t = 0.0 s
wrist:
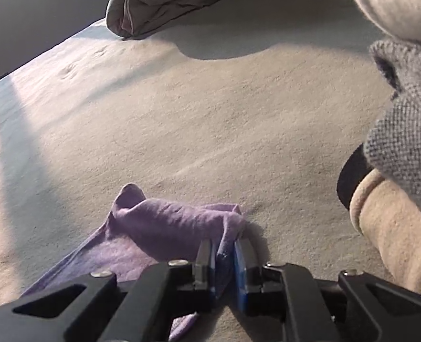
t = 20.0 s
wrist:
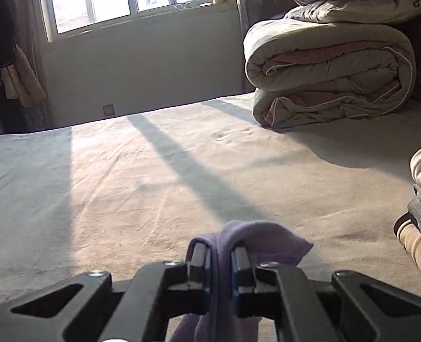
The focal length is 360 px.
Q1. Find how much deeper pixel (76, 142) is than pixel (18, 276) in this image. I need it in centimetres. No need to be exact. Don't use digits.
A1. seventy-five centimetres

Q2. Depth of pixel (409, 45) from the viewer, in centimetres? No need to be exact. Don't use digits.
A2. eighty-six centimetres

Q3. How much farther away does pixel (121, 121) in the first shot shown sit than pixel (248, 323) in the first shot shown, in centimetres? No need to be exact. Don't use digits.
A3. twenty-one centimetres

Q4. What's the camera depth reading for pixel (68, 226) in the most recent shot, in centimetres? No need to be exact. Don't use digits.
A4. sixty-five centimetres

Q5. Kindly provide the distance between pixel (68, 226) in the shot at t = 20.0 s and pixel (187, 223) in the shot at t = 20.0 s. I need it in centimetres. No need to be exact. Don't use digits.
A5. twenty-four centimetres

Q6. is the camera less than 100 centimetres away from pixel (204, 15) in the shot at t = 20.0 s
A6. no

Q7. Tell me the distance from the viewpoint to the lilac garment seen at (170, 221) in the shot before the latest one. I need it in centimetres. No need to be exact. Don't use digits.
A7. seventeen centimetres

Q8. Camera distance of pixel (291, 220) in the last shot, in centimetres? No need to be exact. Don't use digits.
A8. fifty-four centimetres

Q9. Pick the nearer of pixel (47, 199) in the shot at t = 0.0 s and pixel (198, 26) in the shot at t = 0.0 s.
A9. pixel (47, 199) in the shot at t = 0.0 s

